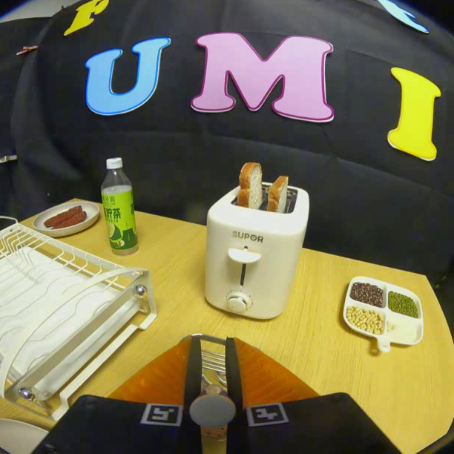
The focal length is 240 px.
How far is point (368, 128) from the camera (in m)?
0.42
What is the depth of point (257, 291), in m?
0.30
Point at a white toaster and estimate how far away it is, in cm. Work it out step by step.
Location: (255, 236)
Edge pixels: (207, 243), (299, 255)
Span in the image = √((299 - 207)² + (255 - 243)²) = 93 px
Physical span ≈ 11.1 cm
Depth = focal length × physical span / span in the image = 240 × 11.1 / 93 = 28.6 cm
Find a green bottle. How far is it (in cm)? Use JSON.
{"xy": [116, 185], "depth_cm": 39.3}
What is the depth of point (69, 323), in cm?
27.6
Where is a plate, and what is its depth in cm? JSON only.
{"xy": [90, 208], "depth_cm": 63.0}
